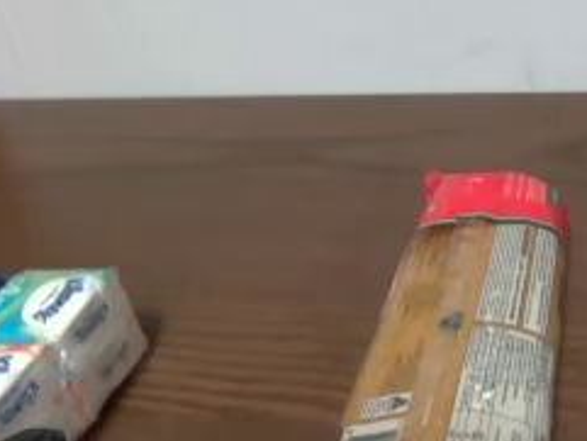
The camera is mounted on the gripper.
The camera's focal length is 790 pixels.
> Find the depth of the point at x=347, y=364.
15.2 in
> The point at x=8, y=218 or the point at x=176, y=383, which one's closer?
the point at x=176, y=383
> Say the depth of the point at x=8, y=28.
28.8 in
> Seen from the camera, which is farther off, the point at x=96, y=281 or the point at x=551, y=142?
the point at x=551, y=142
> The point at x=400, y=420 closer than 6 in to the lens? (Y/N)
N
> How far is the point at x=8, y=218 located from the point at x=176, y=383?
9.4 in
